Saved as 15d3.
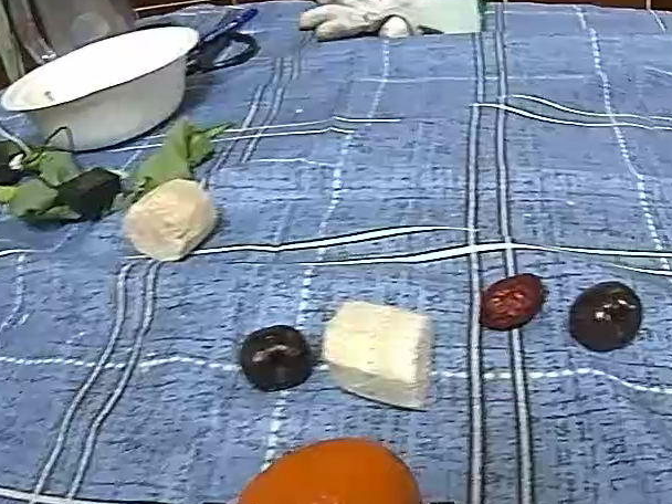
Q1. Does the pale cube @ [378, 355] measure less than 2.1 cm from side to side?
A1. No.

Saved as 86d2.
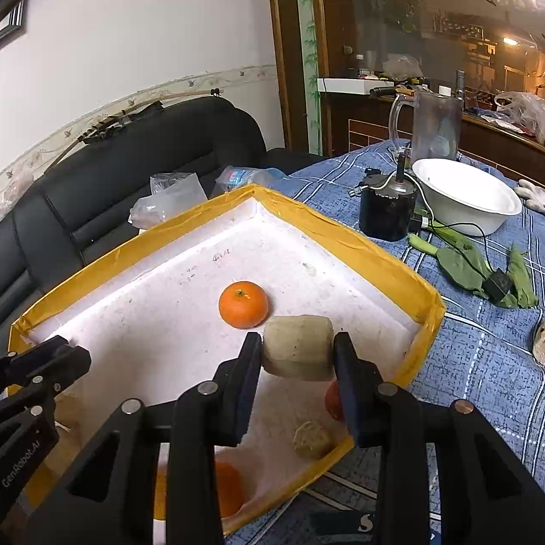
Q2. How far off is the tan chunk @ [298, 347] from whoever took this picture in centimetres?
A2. I'd say 10.8 cm.

